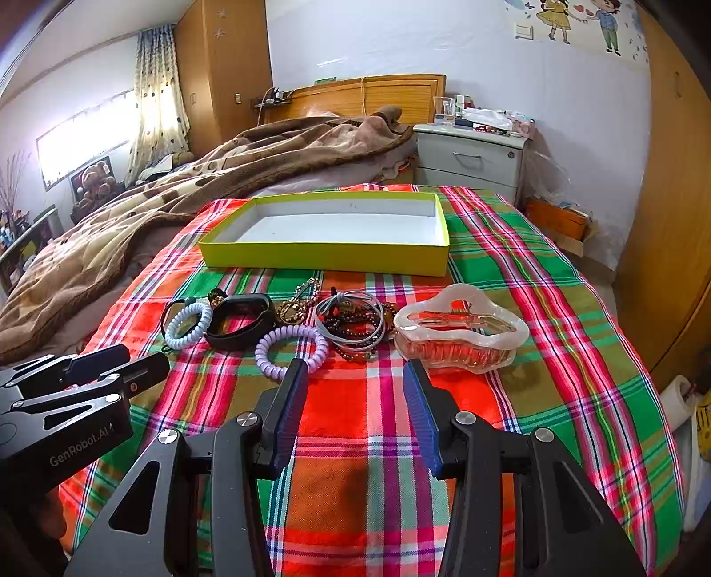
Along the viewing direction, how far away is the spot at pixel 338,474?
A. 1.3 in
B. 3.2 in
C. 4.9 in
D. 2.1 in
C
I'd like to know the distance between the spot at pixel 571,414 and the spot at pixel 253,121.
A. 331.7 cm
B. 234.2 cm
B
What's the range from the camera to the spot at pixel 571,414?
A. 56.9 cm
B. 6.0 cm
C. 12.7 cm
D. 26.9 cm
C
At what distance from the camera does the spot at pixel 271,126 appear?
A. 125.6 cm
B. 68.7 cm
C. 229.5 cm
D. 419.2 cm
A
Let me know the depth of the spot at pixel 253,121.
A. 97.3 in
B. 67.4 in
B
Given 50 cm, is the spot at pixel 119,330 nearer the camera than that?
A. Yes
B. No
A
